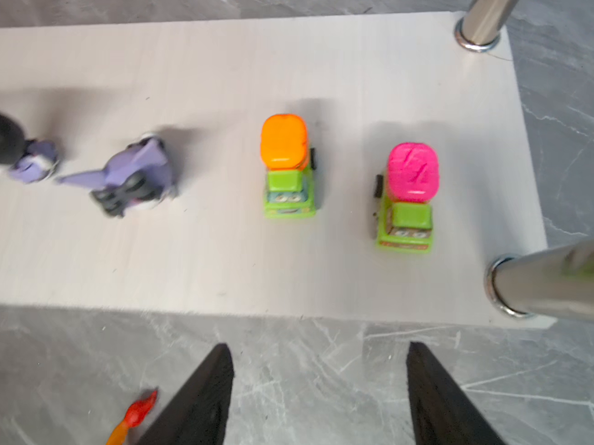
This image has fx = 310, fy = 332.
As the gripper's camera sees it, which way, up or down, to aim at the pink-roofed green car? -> up
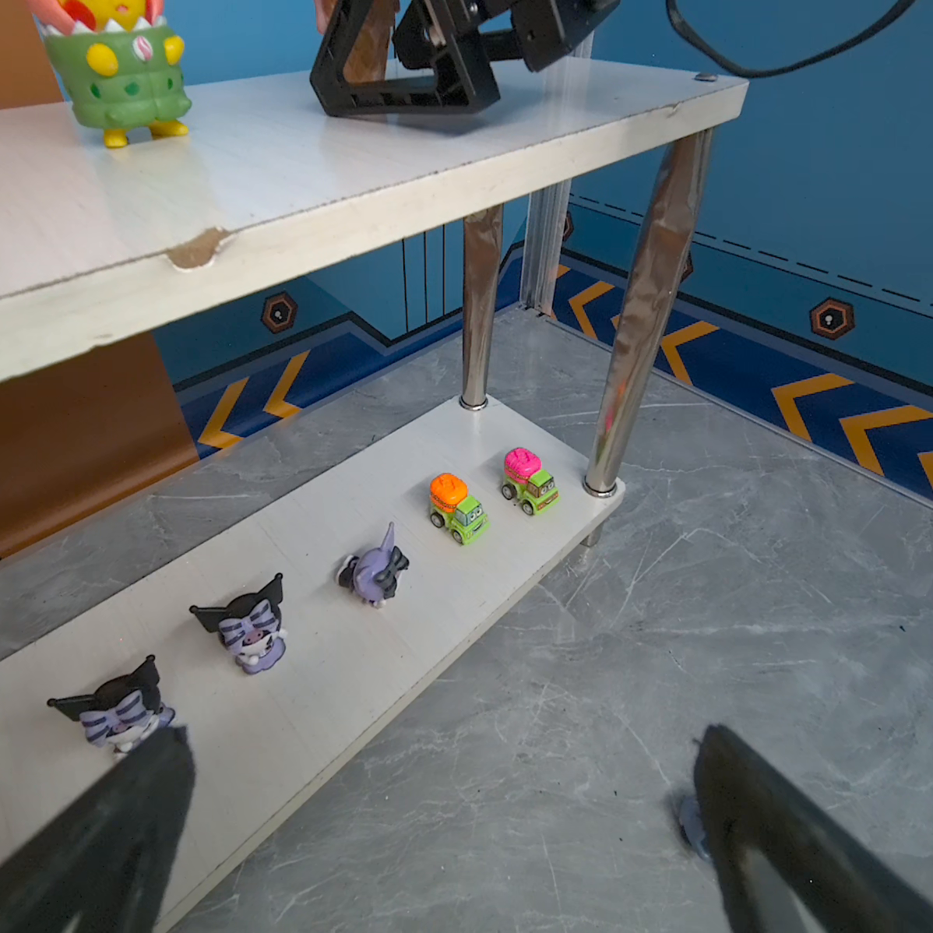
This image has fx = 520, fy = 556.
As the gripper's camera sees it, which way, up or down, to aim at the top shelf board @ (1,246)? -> up
